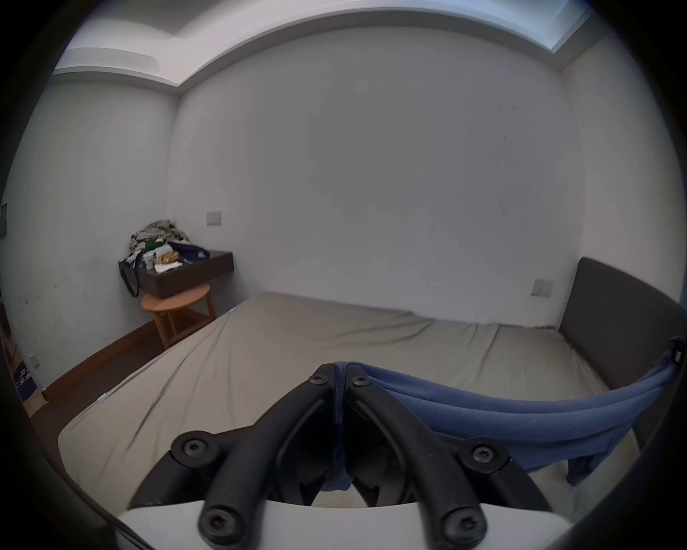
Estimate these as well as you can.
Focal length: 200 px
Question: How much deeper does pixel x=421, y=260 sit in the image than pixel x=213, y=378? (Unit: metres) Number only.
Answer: 0.443

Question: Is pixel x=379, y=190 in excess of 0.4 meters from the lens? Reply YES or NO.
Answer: YES

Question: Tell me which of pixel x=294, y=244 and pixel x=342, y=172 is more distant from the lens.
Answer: pixel x=294, y=244

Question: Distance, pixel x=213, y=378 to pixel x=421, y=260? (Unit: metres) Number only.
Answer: 1.043

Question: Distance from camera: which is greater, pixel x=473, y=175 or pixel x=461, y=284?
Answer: pixel x=461, y=284

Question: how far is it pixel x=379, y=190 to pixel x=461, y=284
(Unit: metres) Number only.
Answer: 0.645

